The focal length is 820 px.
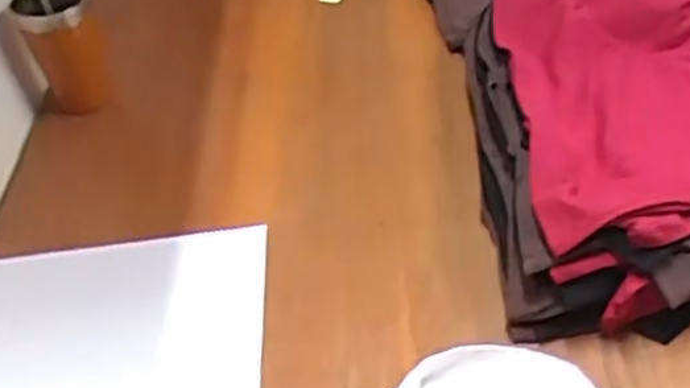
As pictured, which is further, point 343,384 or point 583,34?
point 583,34

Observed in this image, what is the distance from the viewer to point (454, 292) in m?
0.833

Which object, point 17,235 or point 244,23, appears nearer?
point 17,235

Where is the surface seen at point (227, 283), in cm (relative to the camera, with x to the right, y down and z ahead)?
(-11.8, 9.4, 93.7)

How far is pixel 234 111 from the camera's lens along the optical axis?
3.792 ft

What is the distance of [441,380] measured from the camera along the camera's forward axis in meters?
0.744

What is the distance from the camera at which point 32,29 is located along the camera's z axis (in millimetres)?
1036

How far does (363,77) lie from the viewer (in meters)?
1.154

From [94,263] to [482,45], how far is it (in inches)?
19.92

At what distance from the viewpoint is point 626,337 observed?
764 millimetres

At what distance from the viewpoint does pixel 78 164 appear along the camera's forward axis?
1147 millimetres

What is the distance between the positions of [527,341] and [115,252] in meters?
0.431

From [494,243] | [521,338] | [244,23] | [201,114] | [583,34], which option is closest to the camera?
[521,338]

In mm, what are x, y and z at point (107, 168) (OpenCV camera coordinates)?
(-291, -34, 1150)

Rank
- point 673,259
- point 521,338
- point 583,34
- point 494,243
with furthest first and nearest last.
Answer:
1. point 583,34
2. point 494,243
3. point 521,338
4. point 673,259

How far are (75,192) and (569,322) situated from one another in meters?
0.690

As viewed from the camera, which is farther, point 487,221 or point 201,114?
point 201,114

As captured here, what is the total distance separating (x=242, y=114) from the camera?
115.2 cm

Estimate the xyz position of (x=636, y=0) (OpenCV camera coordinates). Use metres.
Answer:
(0.371, -0.250, 1.005)

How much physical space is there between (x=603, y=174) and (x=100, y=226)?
0.698 meters

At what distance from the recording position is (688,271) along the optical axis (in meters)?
0.707

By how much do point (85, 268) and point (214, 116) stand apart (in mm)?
307

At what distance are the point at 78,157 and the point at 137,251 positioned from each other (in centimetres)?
26.8
